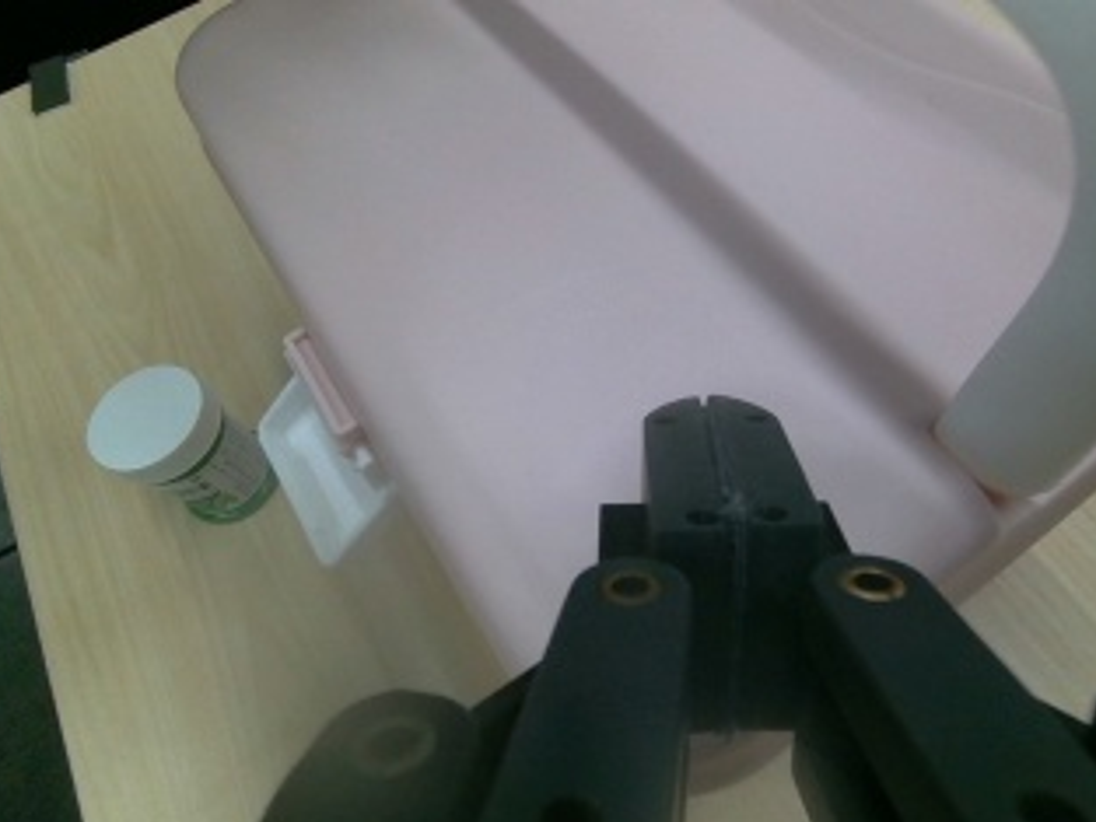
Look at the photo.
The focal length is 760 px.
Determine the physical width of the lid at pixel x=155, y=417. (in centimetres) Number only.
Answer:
4
